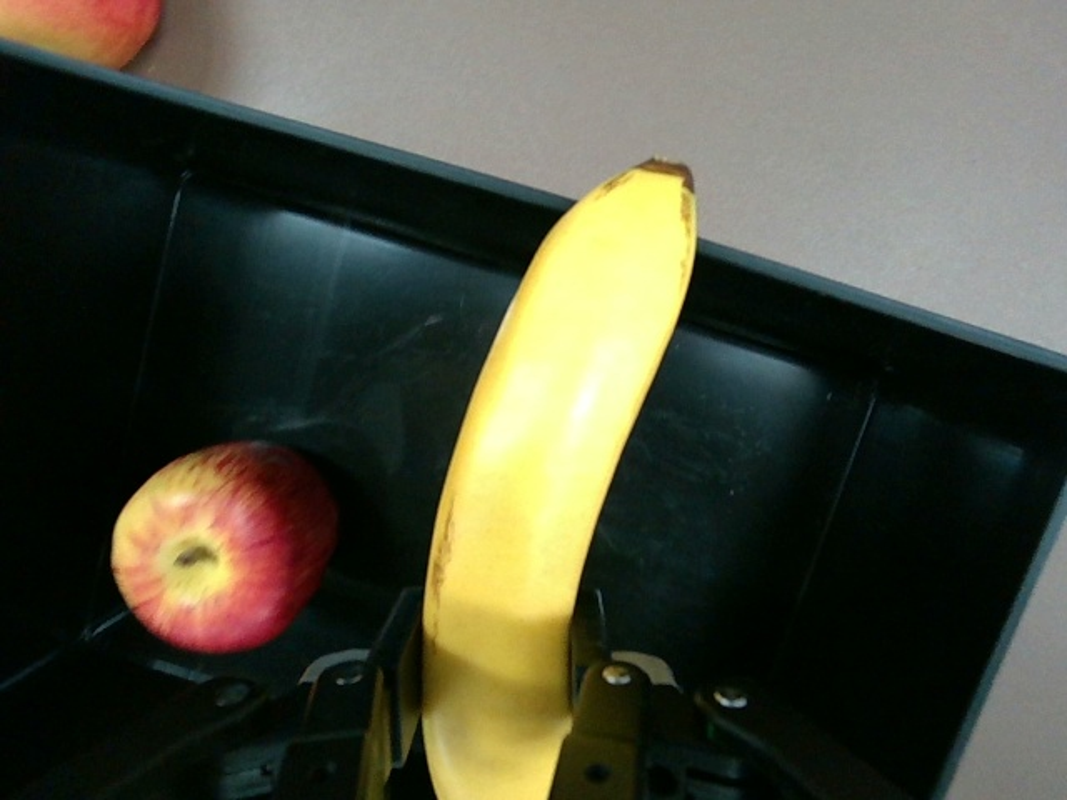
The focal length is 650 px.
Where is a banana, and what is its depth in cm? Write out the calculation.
Location: (576, 354)
Endpoints: (454, 453), (605, 494)
Apparent span = √((605 − 454)² + (494 − 453)²) = 156 px
True span ≈ 3.3 cm
Distance from the camera = focal length × true span / apparent span = 650 × 3.3 / 156 = 13.8 cm
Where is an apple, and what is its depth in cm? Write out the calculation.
Location: (224, 542)
Endpoints: (157, 473), (297, 613)
Apparent span = √((297 − 157)² + (613 − 473)²) = 198 px
True span ≈ 6.7 cm
Distance from the camera = focal length × true span / apparent span = 650 × 6.7 / 198 = 22.0 cm
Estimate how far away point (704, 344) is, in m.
0.26
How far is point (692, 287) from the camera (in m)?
0.22
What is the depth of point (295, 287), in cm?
26.7
